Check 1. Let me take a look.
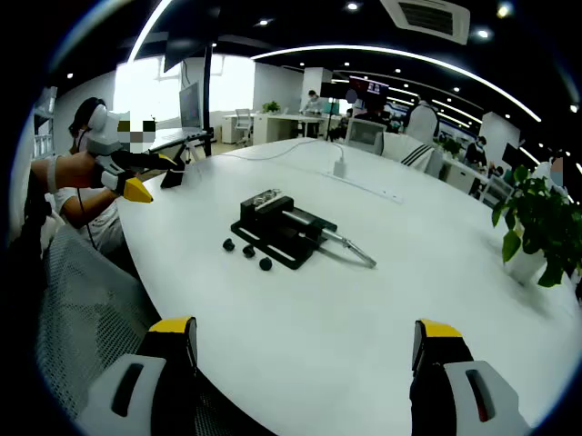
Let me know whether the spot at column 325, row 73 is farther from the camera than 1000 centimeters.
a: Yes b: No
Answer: b: No
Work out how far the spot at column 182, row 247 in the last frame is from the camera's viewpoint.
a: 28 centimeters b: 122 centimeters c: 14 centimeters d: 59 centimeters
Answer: a: 28 centimeters
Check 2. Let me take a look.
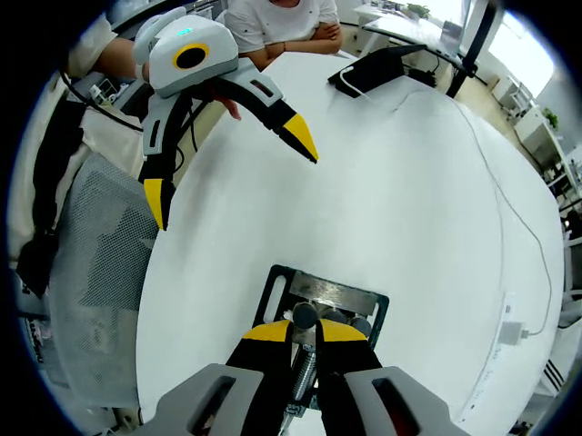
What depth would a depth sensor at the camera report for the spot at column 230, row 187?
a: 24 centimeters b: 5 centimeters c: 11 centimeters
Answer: a: 24 centimeters
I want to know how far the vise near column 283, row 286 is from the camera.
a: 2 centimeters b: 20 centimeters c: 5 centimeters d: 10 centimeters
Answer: b: 20 centimeters
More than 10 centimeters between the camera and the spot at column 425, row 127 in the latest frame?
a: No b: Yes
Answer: b: Yes
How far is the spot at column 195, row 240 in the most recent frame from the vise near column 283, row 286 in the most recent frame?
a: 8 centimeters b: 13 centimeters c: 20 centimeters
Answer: b: 13 centimeters
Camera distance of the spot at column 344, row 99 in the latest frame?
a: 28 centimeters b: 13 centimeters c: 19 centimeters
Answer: a: 28 centimeters
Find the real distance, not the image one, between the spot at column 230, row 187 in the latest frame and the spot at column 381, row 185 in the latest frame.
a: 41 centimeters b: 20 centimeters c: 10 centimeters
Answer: b: 20 centimeters
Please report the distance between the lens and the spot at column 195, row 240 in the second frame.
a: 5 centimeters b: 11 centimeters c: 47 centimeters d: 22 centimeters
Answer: d: 22 centimeters
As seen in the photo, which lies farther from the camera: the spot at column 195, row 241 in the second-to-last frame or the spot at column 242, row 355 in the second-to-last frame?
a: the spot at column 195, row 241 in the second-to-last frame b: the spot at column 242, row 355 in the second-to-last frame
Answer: a: the spot at column 195, row 241 in the second-to-last frame
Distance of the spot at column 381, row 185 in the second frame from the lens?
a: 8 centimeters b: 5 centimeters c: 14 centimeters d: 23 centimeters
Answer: d: 23 centimeters
